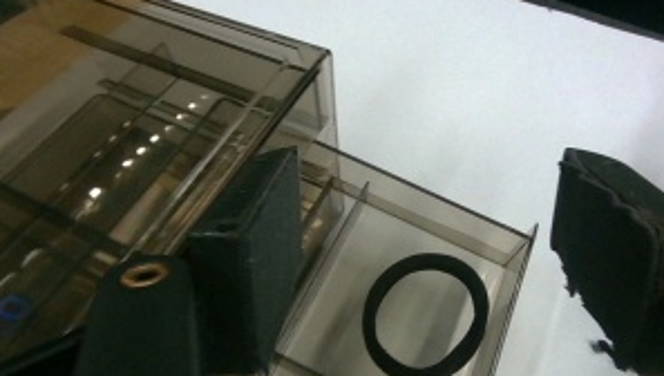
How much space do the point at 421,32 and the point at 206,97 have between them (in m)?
0.17

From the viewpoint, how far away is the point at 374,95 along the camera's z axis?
285 millimetres

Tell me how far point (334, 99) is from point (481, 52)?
166 mm

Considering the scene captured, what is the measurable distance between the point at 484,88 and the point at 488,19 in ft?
0.22

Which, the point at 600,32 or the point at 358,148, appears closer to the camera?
the point at 358,148

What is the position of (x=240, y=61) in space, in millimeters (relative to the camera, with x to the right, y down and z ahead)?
(-31, -44, 170)

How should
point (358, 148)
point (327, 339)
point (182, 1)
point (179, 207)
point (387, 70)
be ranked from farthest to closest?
point (182, 1), point (387, 70), point (358, 148), point (327, 339), point (179, 207)

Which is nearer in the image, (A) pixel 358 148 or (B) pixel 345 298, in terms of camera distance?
(B) pixel 345 298

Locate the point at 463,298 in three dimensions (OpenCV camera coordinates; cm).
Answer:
(6.0, 5.0, 21.5)

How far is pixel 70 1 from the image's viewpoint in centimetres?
19.1

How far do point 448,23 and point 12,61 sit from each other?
0.24 metres

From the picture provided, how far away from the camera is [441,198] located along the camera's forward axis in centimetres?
17.7

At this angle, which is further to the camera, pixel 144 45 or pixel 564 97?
pixel 564 97

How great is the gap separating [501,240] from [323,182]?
0.08m

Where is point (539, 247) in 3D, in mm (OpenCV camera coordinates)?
(101, 29, 226)

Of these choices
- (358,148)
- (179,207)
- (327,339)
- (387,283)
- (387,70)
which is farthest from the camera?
(387,70)

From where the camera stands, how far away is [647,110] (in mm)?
267

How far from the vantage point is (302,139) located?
0.567 feet

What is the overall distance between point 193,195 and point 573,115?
0.762 ft

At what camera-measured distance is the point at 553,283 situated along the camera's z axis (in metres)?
0.21

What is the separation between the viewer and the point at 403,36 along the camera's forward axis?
311mm

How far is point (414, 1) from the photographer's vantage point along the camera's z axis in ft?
1.08

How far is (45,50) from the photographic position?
0.657ft
